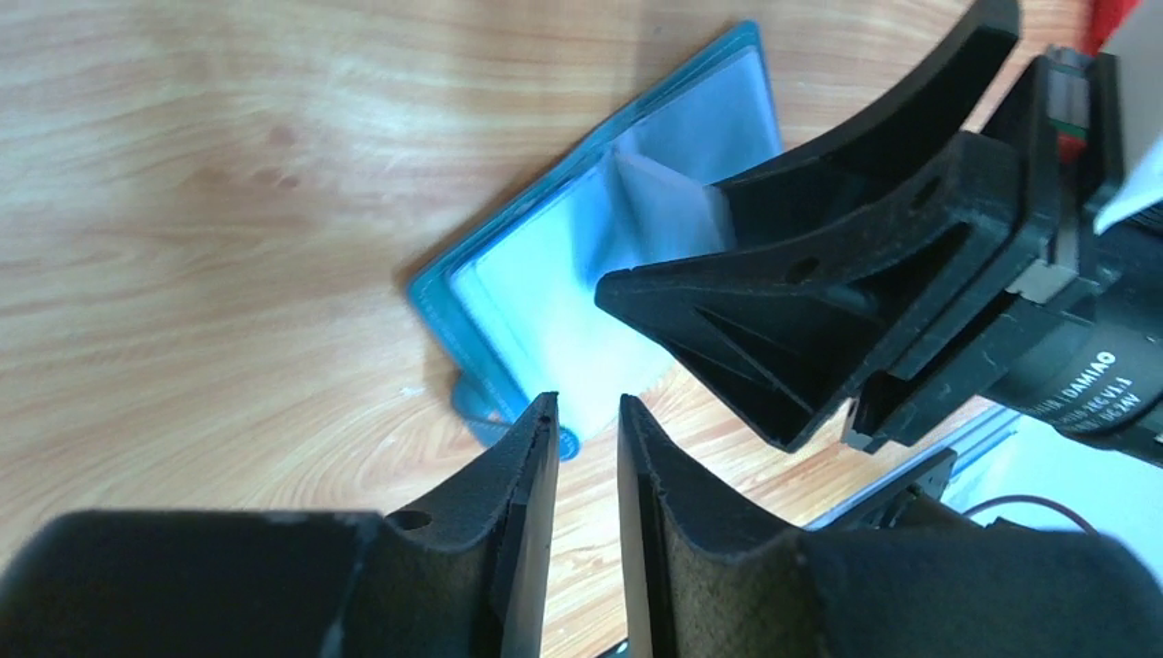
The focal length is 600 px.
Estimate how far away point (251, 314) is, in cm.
15.5
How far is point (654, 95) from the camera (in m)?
0.20
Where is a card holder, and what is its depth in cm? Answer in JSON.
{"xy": [619, 211], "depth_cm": 21.1}
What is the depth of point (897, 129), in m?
0.16
